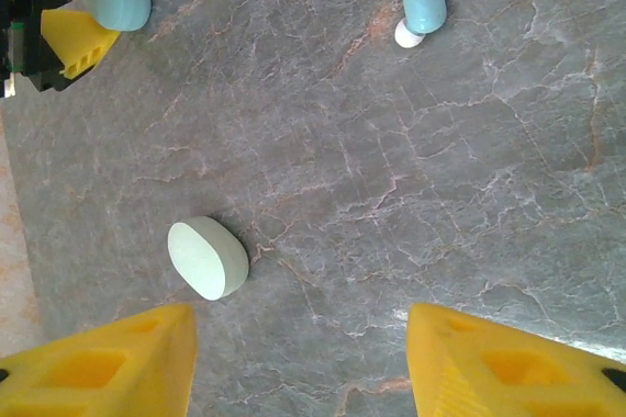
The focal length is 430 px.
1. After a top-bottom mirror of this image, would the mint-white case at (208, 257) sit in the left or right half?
Left.
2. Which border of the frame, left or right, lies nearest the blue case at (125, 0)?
Left.
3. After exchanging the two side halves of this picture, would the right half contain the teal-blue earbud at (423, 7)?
No.
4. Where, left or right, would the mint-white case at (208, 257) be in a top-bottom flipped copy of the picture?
Left.
